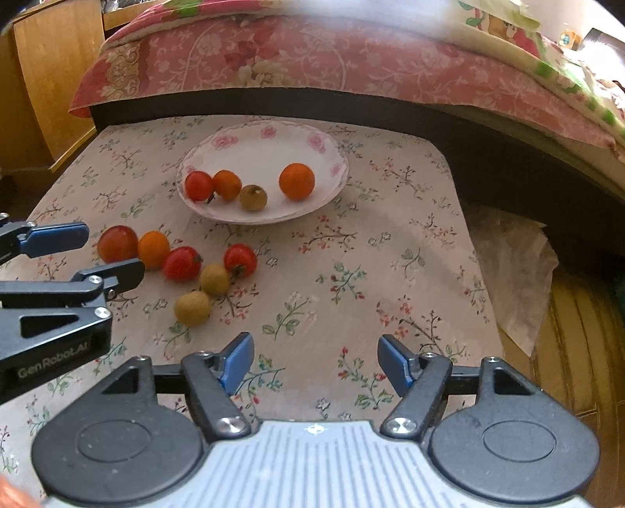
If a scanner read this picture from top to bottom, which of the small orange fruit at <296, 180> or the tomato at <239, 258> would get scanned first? the small orange fruit
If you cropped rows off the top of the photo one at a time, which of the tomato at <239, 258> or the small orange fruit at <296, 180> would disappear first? the small orange fruit
